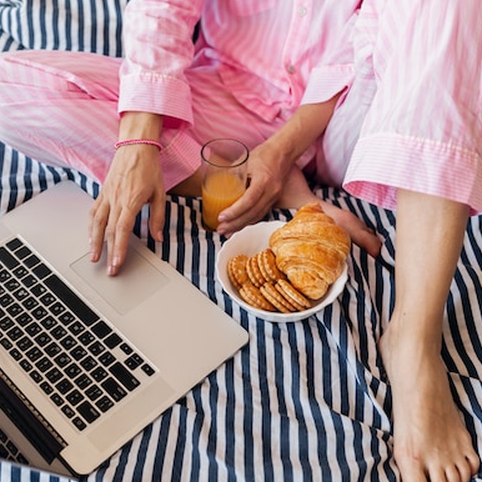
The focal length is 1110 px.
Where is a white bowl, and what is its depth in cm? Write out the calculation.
Location: (256, 245)
Edges: (224, 244), (321, 309)
Size in the image = sqrt((321 - 224)**2 + (309 - 244)**2) = 117 px
Real size ~ 15.7 cm
Depth = focal length * real size / size in the image = 1110 * 15.7 / 117 = 148.9 cm
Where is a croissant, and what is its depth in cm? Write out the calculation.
Location: (310, 250)
Edges: (307, 204), (314, 299)
Size in the image = sqrt((314 - 307)**2 + (299 - 204)**2) = 95 px
Real size ~ 12.1 cm
Depth = focal length * real size / size in the image = 1110 * 12.1 / 95 = 141.4 cm
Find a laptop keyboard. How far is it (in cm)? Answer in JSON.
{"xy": [51, 331], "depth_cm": 139.1}
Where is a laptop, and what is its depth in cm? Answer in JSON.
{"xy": [49, 340], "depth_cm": 138.2}
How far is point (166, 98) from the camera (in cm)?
152.9
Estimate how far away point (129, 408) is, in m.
1.331
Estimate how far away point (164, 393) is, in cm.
134.7
